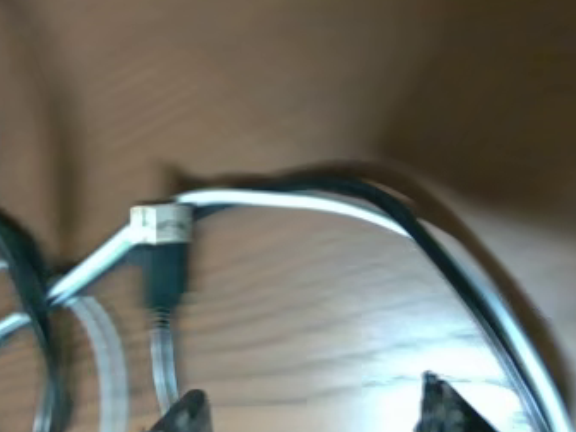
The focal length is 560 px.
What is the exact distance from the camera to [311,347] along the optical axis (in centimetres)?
16.2

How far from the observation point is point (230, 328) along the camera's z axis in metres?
0.172

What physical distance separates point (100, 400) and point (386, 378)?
0.107m

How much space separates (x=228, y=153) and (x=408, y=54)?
57 mm

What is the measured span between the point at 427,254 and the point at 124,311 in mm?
103

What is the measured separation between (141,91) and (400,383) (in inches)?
4.49

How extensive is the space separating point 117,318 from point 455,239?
115 millimetres

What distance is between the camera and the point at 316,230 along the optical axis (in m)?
0.155

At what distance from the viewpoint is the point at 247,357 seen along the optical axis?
171 mm

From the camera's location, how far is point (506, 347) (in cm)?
14.0

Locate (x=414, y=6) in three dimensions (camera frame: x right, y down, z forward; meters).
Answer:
(0.031, -0.051, 0.136)

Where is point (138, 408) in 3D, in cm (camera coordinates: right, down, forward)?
(-5.2, 6.7, 19.2)

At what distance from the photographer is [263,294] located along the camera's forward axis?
165mm

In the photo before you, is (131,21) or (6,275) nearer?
(131,21)

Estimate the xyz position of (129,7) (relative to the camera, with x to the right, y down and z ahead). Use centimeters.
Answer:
(-4.6, -6.1, 16.7)

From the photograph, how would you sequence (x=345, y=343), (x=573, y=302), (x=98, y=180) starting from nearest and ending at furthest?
(x=573, y=302)
(x=345, y=343)
(x=98, y=180)

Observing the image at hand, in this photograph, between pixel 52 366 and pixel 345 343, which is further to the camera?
pixel 52 366

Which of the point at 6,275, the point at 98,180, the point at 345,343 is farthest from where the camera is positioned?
the point at 6,275

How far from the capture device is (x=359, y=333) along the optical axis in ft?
0.510

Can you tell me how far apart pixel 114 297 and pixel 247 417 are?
0.060 m

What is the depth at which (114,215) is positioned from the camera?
0.596 ft

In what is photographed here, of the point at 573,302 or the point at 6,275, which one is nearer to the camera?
the point at 573,302

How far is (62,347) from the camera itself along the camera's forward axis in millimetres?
201
